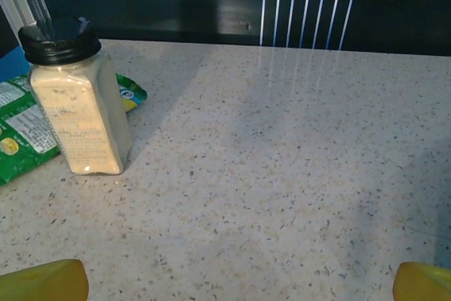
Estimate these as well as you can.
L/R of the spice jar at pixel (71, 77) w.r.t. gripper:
left
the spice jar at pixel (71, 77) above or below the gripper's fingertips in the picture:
above
